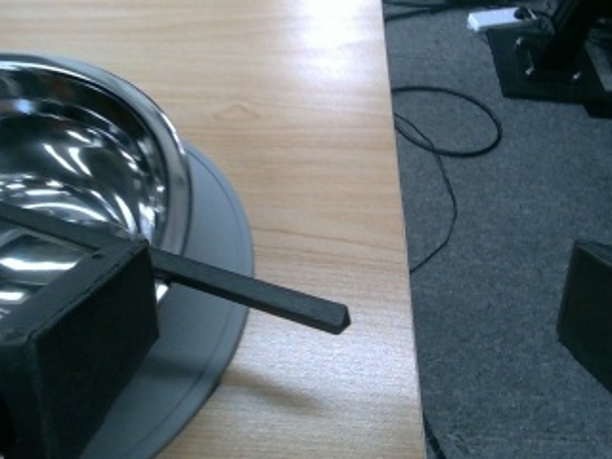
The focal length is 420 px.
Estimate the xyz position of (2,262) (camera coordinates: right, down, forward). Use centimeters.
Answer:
(-10.1, 1.1, 14.1)

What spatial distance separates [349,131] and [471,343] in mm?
713

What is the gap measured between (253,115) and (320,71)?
49mm

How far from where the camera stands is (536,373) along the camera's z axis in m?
0.764

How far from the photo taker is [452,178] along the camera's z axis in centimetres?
99.9

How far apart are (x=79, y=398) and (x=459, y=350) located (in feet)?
2.683

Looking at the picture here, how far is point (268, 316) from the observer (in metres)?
0.153

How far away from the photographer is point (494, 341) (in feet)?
2.607

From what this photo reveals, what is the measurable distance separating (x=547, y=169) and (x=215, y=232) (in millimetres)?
1086

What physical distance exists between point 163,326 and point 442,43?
4.505 feet

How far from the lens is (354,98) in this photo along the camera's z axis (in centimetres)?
21.5

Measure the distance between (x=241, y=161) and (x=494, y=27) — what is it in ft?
4.656

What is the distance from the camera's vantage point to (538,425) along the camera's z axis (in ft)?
2.360

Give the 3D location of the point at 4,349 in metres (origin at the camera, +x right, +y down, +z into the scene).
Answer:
(-0.038, 0.015, 0.053)

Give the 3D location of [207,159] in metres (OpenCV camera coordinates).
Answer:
(-0.043, -0.031, 0.185)

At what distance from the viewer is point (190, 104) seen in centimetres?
20.8

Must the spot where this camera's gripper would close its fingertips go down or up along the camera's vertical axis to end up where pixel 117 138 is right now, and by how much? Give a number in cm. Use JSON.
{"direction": "up", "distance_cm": 3.8}

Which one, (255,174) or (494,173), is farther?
(494,173)

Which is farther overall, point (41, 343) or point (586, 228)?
point (586, 228)

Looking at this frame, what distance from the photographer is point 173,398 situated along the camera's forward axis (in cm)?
13.4

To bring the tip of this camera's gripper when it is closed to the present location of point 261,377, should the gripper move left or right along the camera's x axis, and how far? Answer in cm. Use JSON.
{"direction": "left", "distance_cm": 2.7}

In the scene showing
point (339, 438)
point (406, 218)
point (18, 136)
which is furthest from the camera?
point (406, 218)

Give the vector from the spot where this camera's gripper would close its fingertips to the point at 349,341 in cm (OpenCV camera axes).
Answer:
(0.3, 3.4, 3.7)

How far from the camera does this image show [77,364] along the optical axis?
6.2 centimetres

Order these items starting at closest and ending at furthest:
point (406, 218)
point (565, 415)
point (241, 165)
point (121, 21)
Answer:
point (241, 165), point (121, 21), point (565, 415), point (406, 218)

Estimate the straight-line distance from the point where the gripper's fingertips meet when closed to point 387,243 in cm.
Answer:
6.2

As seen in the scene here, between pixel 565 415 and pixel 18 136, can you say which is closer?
pixel 18 136
